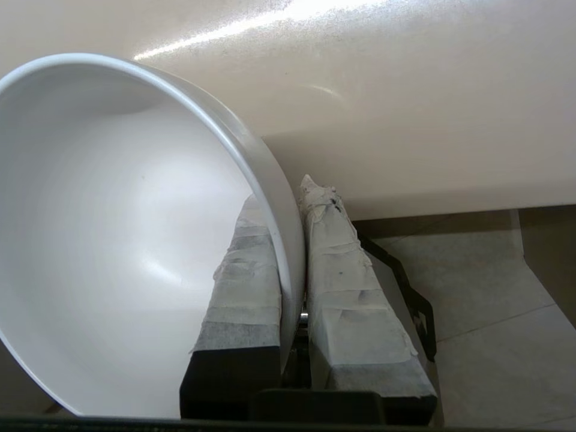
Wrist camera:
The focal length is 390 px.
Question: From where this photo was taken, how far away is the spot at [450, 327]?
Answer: 116.6 centimeters

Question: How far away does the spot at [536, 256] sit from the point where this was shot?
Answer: 88.5 centimeters

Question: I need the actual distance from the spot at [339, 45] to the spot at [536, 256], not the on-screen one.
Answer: 88.7 centimeters

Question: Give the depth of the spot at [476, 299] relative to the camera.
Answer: 111.2 centimeters

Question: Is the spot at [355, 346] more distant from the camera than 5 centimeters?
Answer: yes

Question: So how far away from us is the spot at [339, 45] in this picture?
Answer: 18.6 centimeters

